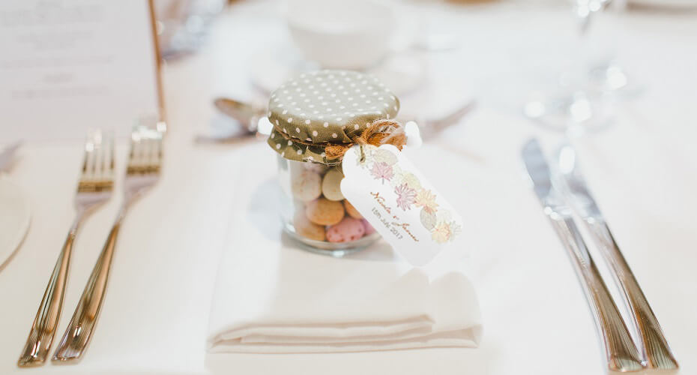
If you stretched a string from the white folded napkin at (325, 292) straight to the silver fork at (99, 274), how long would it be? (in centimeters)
Approx. 14.4 cm
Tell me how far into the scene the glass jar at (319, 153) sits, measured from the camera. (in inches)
Approx. 18.2 in
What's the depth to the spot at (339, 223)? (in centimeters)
Approx. 49.4 cm
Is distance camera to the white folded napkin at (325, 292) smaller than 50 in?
Yes
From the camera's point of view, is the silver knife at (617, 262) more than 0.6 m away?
No
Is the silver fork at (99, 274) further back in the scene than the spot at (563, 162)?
No
